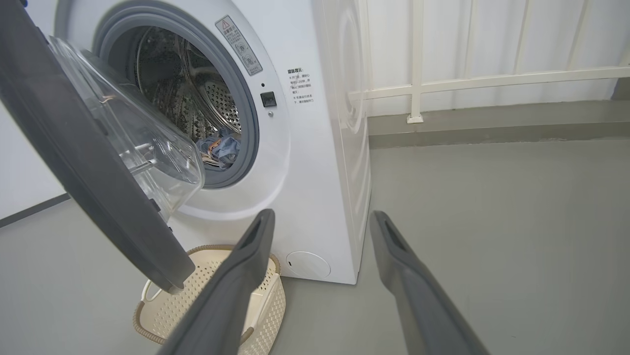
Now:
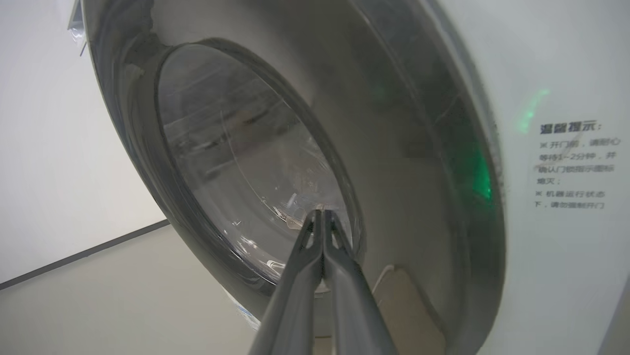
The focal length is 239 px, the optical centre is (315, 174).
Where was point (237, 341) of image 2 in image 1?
hidden
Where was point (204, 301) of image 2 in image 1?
hidden
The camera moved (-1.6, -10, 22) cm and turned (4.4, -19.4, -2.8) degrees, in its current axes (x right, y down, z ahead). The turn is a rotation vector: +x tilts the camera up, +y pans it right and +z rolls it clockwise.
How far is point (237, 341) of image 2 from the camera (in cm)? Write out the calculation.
Same point in image 1: hidden, so can't triangulate
Depth by eye ≈ 60.0 cm
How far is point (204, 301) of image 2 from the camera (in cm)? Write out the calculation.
Same point in image 1: hidden, so can't triangulate
Depth by eye ≈ 75.3 cm
